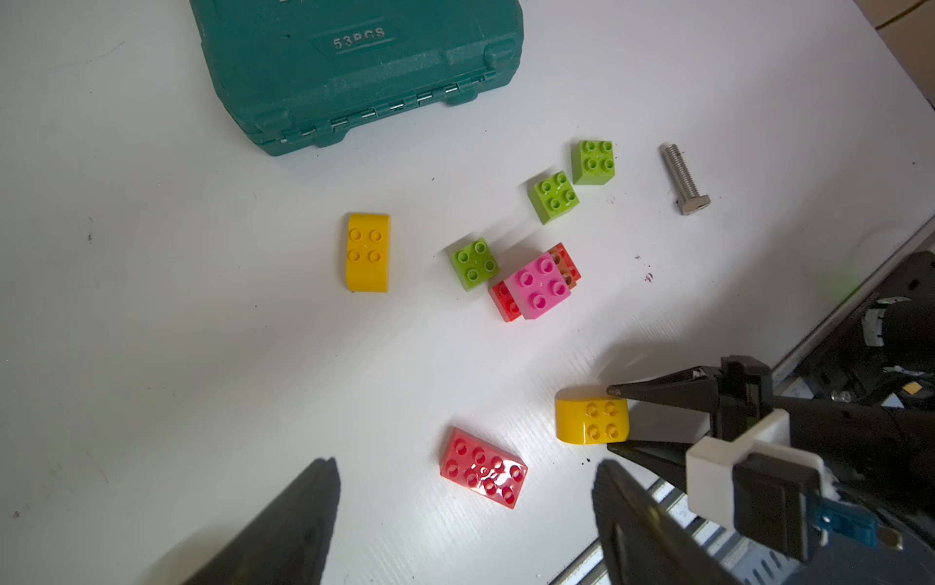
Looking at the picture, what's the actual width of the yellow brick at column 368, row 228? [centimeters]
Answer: roughly 3.2cm
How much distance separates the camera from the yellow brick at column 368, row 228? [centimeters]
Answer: roughly 26.4cm
